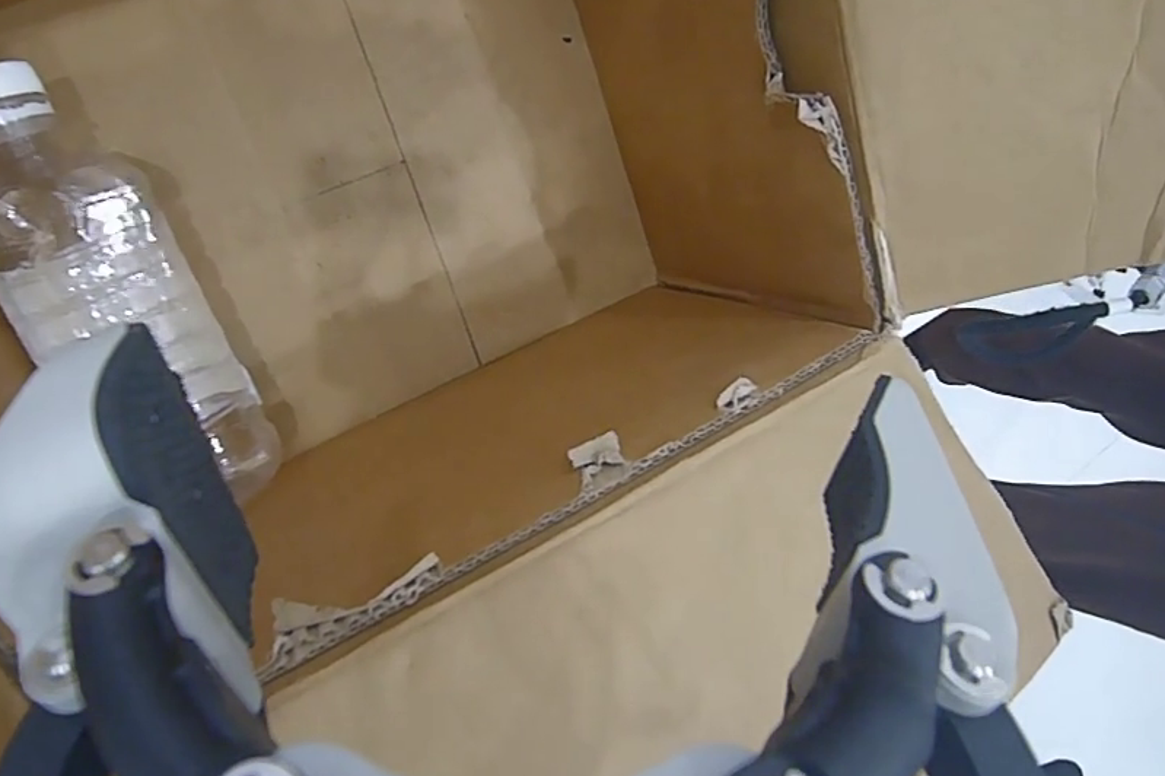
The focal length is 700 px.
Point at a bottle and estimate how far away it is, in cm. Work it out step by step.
Location: (70, 244)
Opposite edges: (19, 336), (175, 242)
Size in pixels = sqrt((175 - 19)^2 + (336 - 242)^2) = 182 px
Real size: about 6.6 cm
Distance from the camera = focal length * real size / size in pixels = 700 * 6.6 / 182 = 25.4 cm
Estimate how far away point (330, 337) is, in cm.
33.5
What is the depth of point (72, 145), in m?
0.28
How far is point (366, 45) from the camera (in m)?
0.32
